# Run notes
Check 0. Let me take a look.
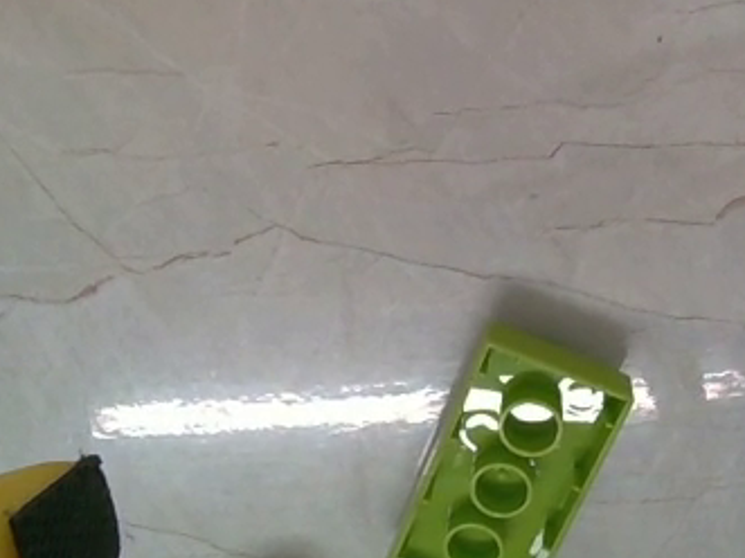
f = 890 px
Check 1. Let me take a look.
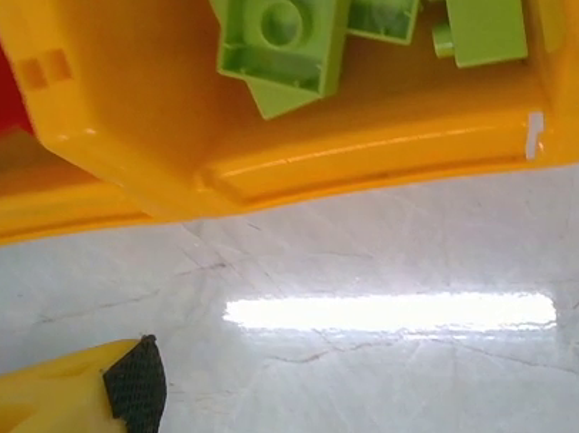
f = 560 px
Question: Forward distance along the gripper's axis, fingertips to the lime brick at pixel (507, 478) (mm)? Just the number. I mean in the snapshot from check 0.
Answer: 71

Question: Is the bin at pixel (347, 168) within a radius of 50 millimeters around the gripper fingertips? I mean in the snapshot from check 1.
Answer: No.

